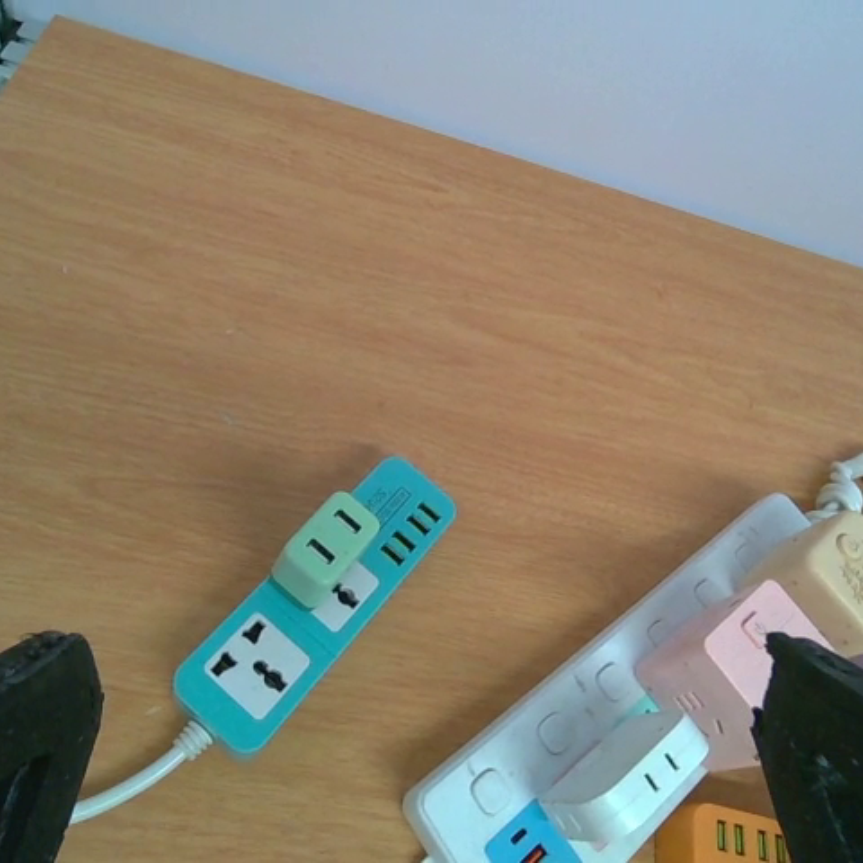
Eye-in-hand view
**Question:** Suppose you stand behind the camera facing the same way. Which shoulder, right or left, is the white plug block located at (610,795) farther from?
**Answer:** Left.

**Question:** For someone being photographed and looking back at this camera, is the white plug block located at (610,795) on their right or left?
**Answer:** Left.

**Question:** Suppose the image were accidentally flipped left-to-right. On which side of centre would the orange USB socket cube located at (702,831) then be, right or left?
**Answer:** Left.

